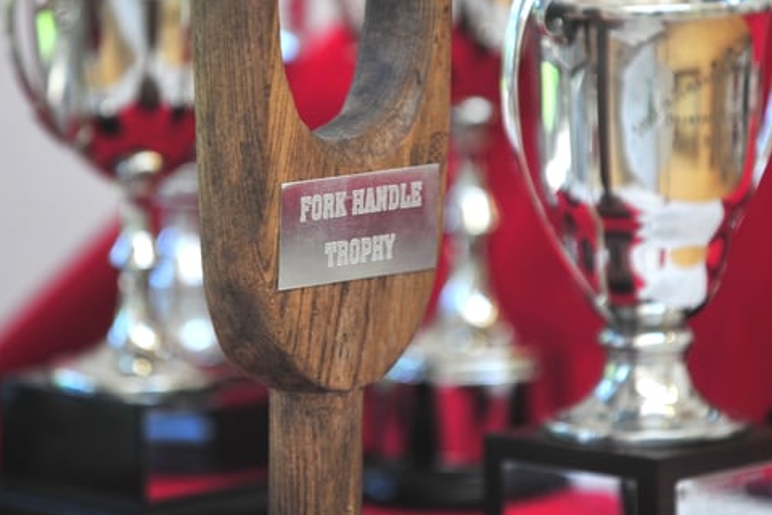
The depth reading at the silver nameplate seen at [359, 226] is 112.1 centimetres.
